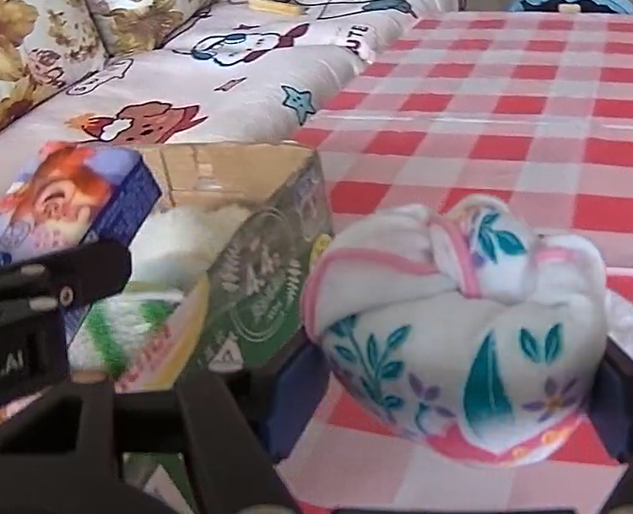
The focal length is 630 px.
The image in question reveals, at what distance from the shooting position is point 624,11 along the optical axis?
84.9 cm

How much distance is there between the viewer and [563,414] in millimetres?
101

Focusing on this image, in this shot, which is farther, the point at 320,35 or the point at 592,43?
the point at 320,35

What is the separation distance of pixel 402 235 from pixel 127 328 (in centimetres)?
18.6

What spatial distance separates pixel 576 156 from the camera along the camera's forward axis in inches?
19.49

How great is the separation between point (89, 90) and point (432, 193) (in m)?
0.894

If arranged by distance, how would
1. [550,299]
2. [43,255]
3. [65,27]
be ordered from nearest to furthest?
[550,299], [43,255], [65,27]

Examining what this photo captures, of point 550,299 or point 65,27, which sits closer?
point 550,299

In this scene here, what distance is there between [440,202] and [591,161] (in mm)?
136

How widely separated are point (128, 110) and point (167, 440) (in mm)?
1076

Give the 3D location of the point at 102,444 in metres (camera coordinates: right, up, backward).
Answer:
(-0.028, -0.024, -0.076)

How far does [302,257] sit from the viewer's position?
37.6 cm

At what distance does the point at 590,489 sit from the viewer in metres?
0.252

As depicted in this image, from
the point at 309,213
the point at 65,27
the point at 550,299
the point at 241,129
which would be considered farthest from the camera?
the point at 65,27

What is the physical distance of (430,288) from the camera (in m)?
0.111

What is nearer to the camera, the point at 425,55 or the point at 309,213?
the point at 309,213

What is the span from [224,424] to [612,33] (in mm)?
834

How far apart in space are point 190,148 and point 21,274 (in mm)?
282

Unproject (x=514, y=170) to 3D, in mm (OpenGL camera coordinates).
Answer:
(162, 71, -498)

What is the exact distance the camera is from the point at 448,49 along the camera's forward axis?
78.3cm

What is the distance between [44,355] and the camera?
0.476 ft

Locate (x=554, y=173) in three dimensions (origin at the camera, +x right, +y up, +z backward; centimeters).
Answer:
(19.1, 6.7, -48.2)

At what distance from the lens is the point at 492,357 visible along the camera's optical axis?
9.9 cm
